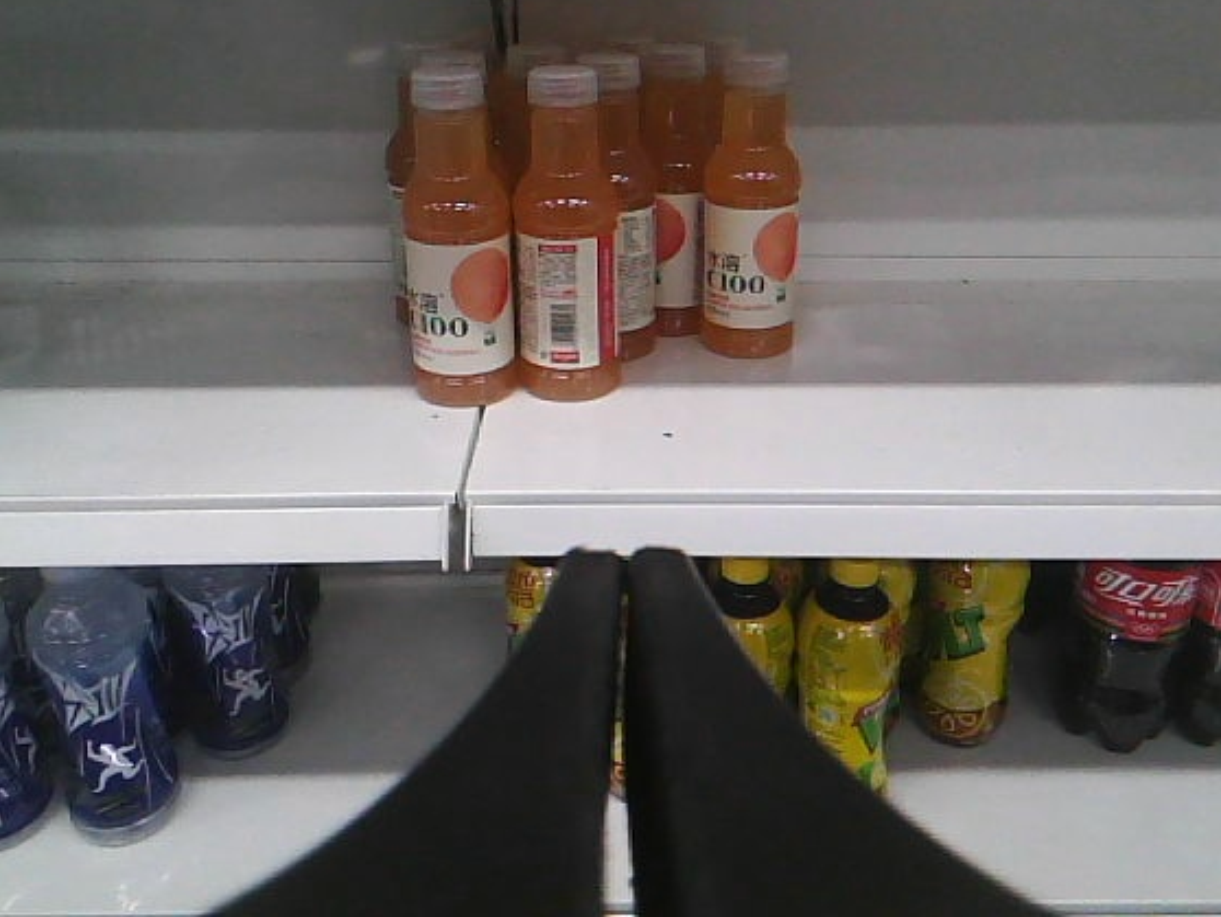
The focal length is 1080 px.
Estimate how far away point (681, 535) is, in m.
0.569
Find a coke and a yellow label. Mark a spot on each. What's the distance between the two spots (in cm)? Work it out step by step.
Coke: at (1132, 605), depth: about 74.9 cm
Yellow label: at (850, 659), depth: about 68.1 cm
Offset across the image: about 20.9 cm
Depth offset = 74.9 - 68.1 = 6.8 cm
Total distance = sqrt(offset across the image^2 + depth offset^2) = sqrt(20.9^2 + 6.8^2) = 22.0 cm
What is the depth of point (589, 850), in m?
0.065
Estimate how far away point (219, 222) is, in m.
0.858
